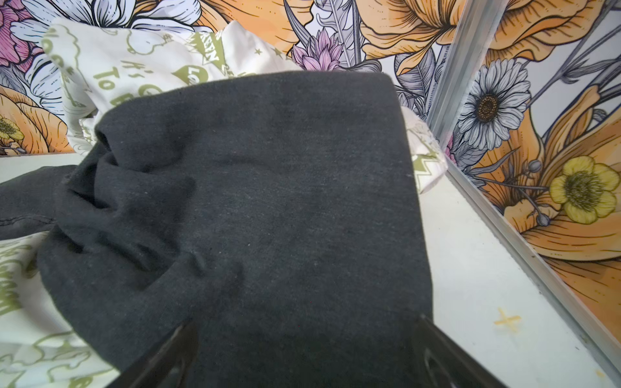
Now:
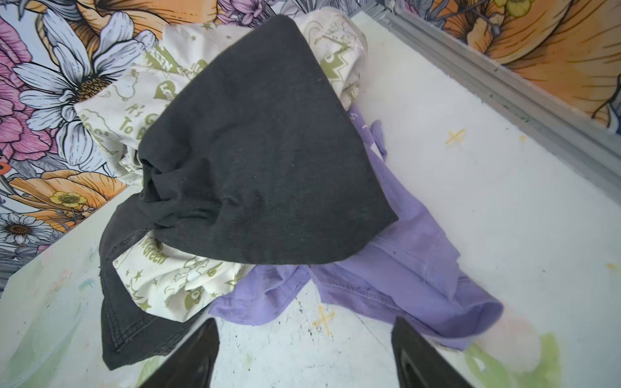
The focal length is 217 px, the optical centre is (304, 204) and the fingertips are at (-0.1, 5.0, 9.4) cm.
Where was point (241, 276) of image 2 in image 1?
out of view
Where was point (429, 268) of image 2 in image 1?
out of view
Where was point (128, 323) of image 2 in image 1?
out of view
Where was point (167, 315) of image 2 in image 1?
out of view
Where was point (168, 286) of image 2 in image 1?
out of view
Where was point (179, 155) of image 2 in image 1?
[158, 156]
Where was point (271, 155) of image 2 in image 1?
[290, 229]
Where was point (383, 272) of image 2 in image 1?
out of view
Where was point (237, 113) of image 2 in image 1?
[273, 151]
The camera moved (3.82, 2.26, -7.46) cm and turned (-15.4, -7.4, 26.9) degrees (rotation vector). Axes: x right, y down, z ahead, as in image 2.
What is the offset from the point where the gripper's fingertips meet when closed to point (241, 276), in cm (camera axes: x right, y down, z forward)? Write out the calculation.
Same point in image 1: out of view, so can't triangulate
Depth ≈ 23.4 cm
Right of the camera ≈ -6.8 cm
Down from the camera ≈ 7.2 cm
Offset = (right, down, depth) - fingertips = (-6.8, 7.2, 23.4) - (-0.1, 5.0, 9.4) = (-6.7, 2.2, 14.0) cm
Would the fingertips close on that exact spot? no
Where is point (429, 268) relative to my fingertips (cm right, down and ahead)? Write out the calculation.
Same point in image 1: out of view, so can't triangulate
Depth ≈ 17.7 cm
Right of the camera ≈ 10.2 cm
Down from the camera ≈ 4.8 cm
Offset = (right, down, depth) - fingertips = (10.2, 4.8, 17.7) - (-0.1, 5.0, 9.4) = (10.3, -0.2, 8.3) cm
Would the fingertips close on that exact spot? no
